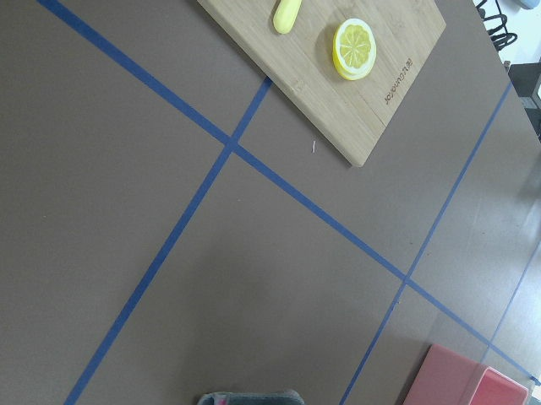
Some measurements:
From where the camera sits, does the point at (158, 179) lie nearer than the point at (401, 95)?
A: Yes B: No
A
How long would a straight line from the point at (180, 348) to the point at (429, 153) be?
A: 30.3 centimetres B: 20.4 centimetres C: 45.1 centimetres D: 67.2 centimetres
C
Figure out whether the point at (429, 153) or the point at (180, 348) is nearer the camera.
A: the point at (429, 153) B: the point at (180, 348)
B
Which one's further back, the point at (179, 221) or the point at (349, 211)?
A: the point at (349, 211) B: the point at (179, 221)
A
camera to the point at (470, 229) distance pls
A: 121.1 centimetres B: 71.8 centimetres C: 204.2 centimetres
B
